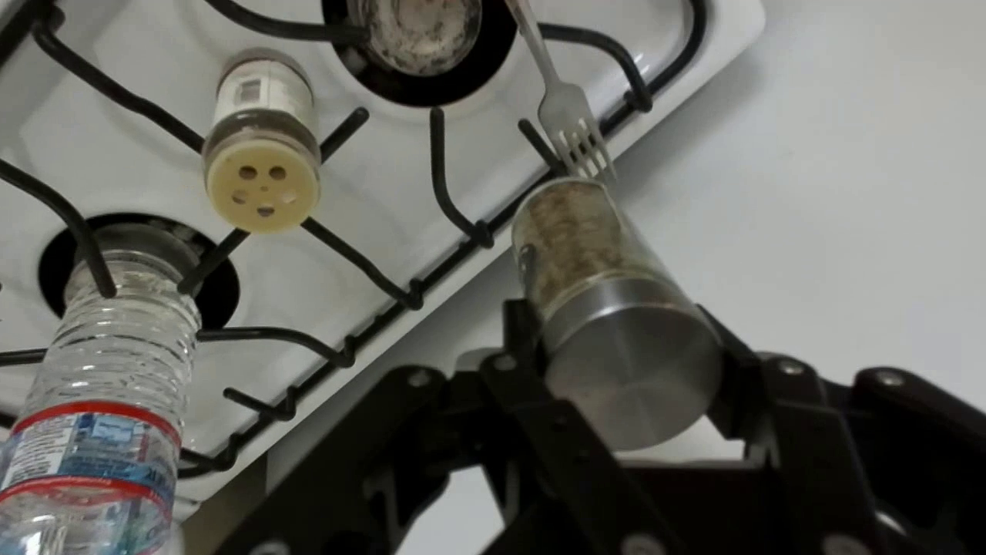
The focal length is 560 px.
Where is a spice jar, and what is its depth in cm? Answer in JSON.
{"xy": [605, 301], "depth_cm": 13.1}
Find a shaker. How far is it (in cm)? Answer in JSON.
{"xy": [262, 131], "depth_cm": 20.7}
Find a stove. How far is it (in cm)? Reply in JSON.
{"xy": [370, 196], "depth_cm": 33.8}
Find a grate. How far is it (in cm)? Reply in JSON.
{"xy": [438, 163], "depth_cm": 28.3}
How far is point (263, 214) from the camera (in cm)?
22.0
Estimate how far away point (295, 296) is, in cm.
36.5
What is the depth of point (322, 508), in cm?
8.4
